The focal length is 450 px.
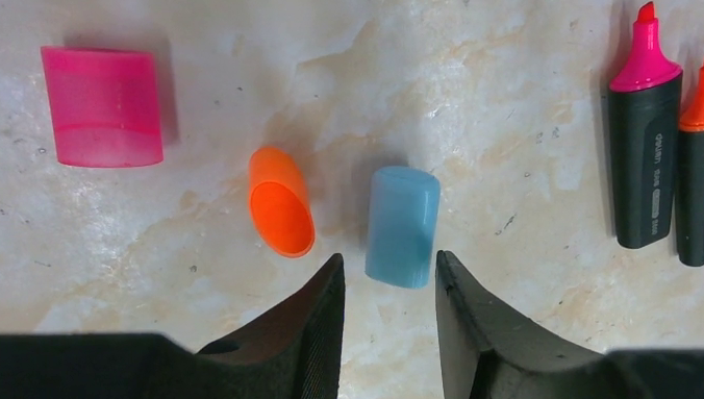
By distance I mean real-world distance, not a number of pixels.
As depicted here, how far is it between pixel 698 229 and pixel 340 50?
0.173m

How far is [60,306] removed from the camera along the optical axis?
0.160 meters

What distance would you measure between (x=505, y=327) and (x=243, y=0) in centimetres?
11.4

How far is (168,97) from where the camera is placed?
0.140 metres

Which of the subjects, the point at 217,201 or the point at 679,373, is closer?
the point at 679,373

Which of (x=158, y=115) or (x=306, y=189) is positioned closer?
(x=158, y=115)

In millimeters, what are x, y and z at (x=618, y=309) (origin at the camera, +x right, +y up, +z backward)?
(133, -55, -211)

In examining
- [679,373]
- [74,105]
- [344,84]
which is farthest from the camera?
[344,84]

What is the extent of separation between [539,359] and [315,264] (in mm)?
114

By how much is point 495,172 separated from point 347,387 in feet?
0.369

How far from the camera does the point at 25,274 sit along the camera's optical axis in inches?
6.03

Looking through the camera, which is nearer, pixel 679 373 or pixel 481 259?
pixel 679 373

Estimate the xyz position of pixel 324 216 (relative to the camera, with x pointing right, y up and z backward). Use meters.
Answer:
(-0.009, -0.006, -0.164)

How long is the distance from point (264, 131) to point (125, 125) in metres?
0.039

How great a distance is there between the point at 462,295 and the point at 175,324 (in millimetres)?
116

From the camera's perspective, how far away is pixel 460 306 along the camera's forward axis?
0.095m

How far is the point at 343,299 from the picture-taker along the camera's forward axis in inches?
5.12

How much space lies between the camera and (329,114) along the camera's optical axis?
0.493ft

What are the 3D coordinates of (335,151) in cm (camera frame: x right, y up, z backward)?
(-0.5, 1.6, -15.5)

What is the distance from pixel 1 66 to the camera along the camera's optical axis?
130 mm

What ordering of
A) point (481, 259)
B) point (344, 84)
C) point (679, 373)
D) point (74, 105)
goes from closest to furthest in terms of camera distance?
point (679, 373)
point (74, 105)
point (344, 84)
point (481, 259)

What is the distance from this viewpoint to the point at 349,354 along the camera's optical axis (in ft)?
0.626

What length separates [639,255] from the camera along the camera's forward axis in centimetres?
20.0
